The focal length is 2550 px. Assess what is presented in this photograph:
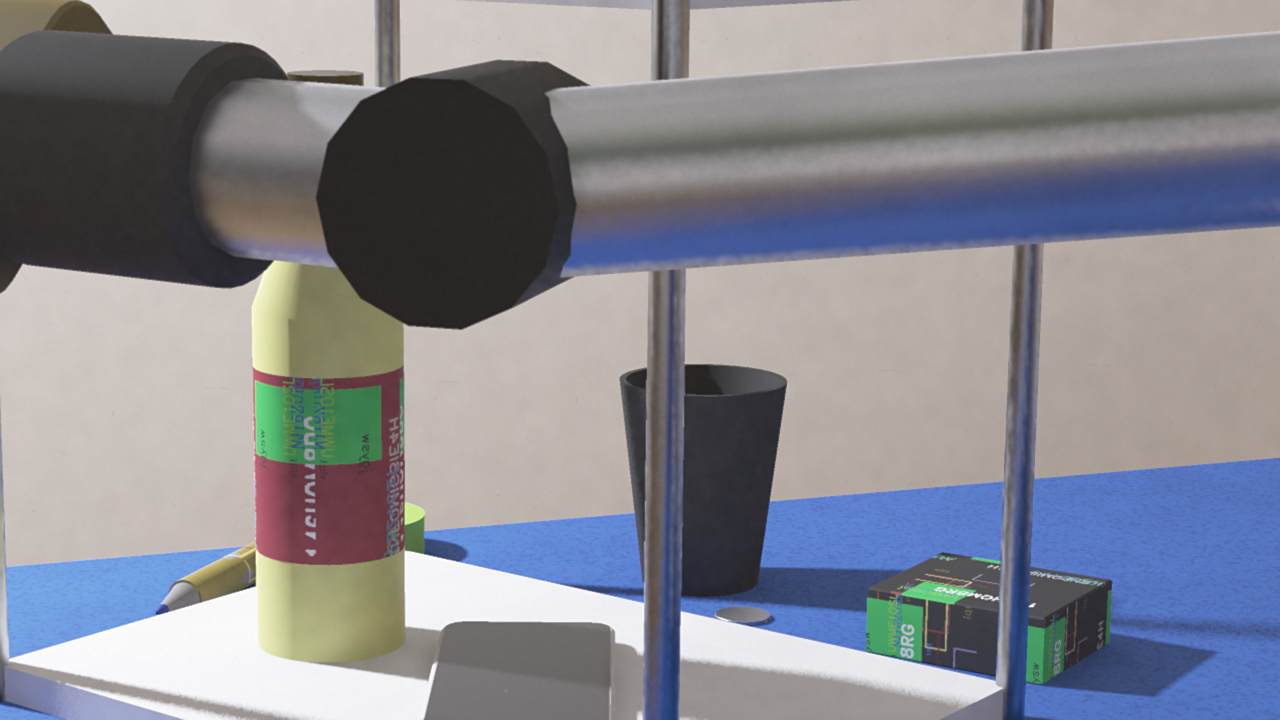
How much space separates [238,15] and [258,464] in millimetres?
2537

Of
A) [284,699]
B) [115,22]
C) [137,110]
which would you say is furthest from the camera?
[115,22]

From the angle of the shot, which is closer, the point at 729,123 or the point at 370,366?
the point at 729,123

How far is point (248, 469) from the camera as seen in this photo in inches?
141.07

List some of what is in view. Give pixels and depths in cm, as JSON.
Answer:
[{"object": "cup", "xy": [715, 470], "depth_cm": 114.3}, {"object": "box", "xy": [963, 616], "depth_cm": 105.2}]

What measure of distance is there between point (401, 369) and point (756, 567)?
23.7 centimetres

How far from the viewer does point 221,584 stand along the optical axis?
113.2 centimetres

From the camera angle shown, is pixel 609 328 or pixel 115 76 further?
pixel 609 328

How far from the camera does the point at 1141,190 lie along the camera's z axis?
575 millimetres

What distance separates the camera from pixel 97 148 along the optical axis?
626mm

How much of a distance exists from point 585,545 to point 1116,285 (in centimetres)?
264.3

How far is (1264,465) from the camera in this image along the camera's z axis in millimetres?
1438

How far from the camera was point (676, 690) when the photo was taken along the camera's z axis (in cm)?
79.8

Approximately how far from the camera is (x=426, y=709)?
929 mm

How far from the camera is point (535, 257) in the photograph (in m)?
0.577

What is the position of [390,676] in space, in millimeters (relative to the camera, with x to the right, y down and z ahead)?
(-97, 124, 994)

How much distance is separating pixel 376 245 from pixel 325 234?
1.3cm

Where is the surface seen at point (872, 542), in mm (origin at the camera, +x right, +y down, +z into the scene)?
(115, 90, 1260)
